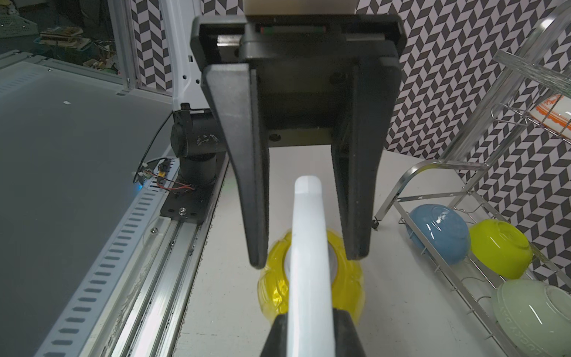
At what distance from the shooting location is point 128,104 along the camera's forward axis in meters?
0.621

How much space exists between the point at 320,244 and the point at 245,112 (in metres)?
0.056

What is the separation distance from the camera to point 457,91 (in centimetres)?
70.5

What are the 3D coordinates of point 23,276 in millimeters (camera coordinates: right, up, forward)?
(-325, -114, 306)

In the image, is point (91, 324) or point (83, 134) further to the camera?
point (83, 134)

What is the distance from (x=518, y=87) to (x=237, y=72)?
848mm

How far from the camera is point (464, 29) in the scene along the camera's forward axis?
0.604 meters

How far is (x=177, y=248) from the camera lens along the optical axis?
0.383m

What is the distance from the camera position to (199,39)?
11.6cm

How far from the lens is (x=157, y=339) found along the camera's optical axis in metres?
0.298

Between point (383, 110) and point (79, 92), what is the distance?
0.757m

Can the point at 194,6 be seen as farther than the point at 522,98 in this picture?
No

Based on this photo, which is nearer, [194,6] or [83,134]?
[194,6]

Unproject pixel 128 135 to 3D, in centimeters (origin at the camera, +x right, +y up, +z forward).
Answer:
(-34.4, 8.7, 53.9)

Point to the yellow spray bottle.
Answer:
[348, 286]

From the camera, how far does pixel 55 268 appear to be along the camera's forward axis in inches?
12.69

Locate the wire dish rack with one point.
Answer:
(457, 166)

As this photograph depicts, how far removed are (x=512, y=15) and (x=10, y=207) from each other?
1041 millimetres

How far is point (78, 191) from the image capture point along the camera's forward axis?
1.349 ft
